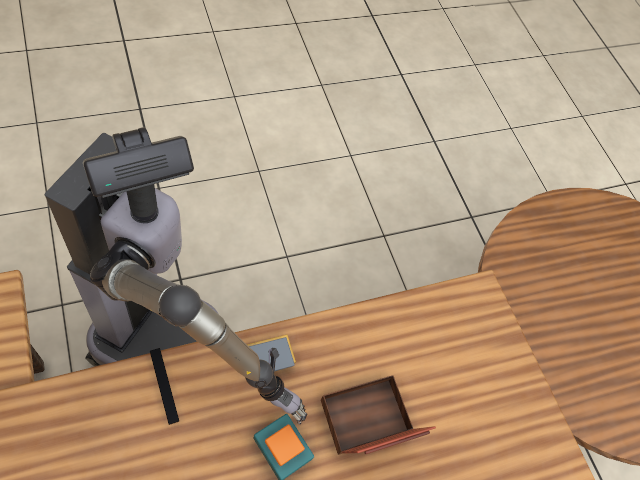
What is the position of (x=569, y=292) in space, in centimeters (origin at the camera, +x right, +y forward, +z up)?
(92.9, 225.6, -19.5)

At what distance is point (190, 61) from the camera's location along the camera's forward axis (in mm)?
3349

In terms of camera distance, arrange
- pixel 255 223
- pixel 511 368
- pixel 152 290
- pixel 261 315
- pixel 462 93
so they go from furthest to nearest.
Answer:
pixel 462 93
pixel 255 223
pixel 261 315
pixel 511 368
pixel 152 290

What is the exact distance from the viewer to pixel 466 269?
9.753 ft

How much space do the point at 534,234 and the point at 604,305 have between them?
1.188 feet

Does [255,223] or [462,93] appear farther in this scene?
[462,93]

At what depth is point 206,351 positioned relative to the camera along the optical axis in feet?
5.811

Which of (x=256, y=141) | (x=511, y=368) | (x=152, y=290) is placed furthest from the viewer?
(x=256, y=141)

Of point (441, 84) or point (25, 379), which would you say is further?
point (441, 84)

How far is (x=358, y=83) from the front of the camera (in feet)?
11.381

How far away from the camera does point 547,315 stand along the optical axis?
219.2cm

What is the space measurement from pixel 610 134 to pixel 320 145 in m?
1.766

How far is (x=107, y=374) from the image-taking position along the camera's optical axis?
169.5 cm

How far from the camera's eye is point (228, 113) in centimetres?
321.3

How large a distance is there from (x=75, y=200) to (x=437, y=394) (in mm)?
1153

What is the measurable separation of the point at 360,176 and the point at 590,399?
1.565 meters

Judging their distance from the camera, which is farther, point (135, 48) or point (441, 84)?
point (441, 84)

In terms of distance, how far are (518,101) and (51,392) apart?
9.850ft

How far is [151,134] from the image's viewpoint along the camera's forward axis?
3068 mm

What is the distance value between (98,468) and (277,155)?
1.898 m

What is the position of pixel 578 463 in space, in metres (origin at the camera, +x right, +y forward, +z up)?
(0.761, 1.784, -0.658)

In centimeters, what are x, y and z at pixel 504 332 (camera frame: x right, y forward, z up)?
(59.6, 195.6, -29.9)

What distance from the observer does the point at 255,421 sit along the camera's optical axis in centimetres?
169.6
